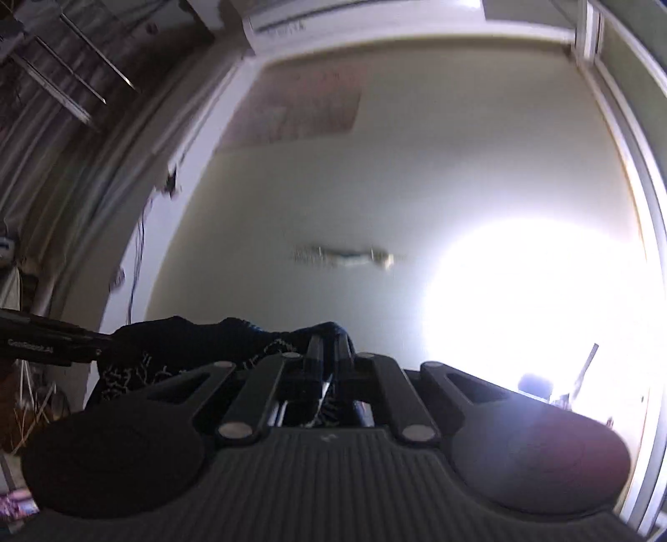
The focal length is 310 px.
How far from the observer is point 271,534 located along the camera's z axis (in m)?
0.03

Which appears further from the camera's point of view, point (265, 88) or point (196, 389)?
point (265, 88)

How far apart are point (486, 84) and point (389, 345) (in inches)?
30.59

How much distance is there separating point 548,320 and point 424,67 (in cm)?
82.1

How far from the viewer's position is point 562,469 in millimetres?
39

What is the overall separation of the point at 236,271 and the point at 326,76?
744 millimetres

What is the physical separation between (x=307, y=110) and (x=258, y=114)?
209 mm

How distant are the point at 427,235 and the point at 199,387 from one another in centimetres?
60.9

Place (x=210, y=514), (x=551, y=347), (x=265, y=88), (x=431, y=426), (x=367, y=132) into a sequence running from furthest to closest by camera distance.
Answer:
1. (x=265, y=88)
2. (x=367, y=132)
3. (x=551, y=347)
4. (x=431, y=426)
5. (x=210, y=514)

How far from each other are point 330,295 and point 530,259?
16.79 inches

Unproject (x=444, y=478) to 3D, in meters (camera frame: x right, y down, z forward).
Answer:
(0.019, 0.035, 0.044)

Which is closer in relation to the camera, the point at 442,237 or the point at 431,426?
the point at 431,426

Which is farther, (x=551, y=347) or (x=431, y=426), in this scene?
(x=551, y=347)

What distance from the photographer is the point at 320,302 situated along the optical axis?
2.205 ft

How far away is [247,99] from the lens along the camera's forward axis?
1041 mm

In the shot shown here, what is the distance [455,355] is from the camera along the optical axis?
528mm

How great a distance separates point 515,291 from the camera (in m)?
0.52

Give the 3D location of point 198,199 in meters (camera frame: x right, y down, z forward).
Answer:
(-0.457, -0.268, 0.942)

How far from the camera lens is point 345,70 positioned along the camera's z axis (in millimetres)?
906

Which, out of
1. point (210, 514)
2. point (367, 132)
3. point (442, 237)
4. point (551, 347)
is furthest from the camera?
point (367, 132)

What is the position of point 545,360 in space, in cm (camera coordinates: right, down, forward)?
(37.0, 14.2, 44.4)

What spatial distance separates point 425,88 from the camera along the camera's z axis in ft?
2.48

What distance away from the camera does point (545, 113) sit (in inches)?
23.51
